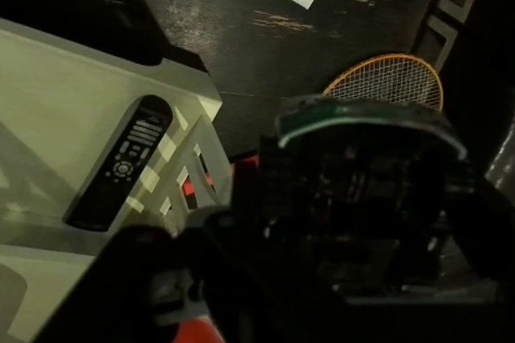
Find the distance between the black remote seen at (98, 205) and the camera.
Approximately 73.7 centimetres.
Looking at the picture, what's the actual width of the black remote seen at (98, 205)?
Best guess: 5.4 centimetres.
